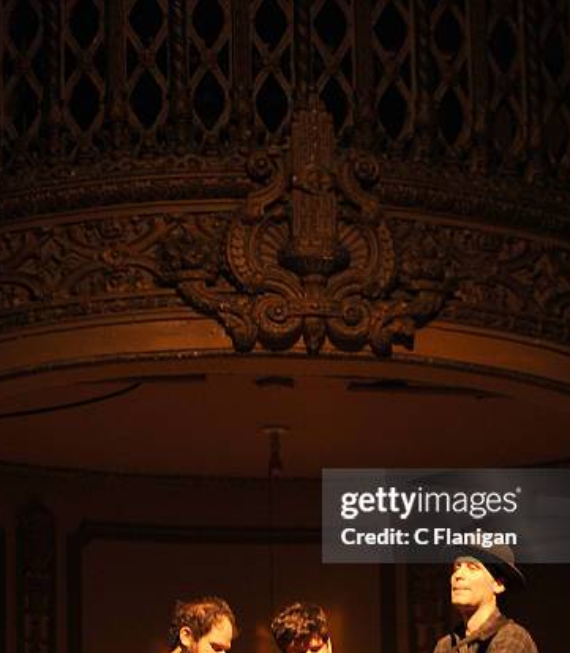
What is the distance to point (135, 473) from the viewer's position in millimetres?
17120

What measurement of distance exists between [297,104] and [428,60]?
554 millimetres

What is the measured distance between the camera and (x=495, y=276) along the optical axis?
13.3 m

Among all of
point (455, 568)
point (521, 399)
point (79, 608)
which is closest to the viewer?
point (455, 568)

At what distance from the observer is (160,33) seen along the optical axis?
13304mm

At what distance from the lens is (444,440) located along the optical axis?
16.2 metres

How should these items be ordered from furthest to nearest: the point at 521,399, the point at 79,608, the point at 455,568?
the point at 79,608, the point at 521,399, the point at 455,568

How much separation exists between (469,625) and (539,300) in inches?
73.6

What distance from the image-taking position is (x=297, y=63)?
43.5 ft

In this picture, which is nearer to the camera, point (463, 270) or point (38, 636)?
point (463, 270)

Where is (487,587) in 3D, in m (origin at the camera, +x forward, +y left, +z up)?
(11.81, -0.58, -0.74)

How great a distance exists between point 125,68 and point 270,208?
2.25ft

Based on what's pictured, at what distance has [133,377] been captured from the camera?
43.3 feet

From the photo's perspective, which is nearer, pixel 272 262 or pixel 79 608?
pixel 272 262

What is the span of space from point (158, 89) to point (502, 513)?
389 centimetres

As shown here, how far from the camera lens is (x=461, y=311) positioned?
13153 mm

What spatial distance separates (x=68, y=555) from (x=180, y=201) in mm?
4023

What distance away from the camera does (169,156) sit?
515 inches

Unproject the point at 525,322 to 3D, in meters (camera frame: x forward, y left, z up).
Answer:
(13.25, -0.77, 0.01)

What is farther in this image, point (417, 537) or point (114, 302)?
point (417, 537)

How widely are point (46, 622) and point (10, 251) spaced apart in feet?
12.6

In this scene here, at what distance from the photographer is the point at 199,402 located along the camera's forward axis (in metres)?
15.0

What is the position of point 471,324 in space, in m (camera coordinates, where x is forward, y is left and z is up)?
(13.17, -0.59, 0.01)
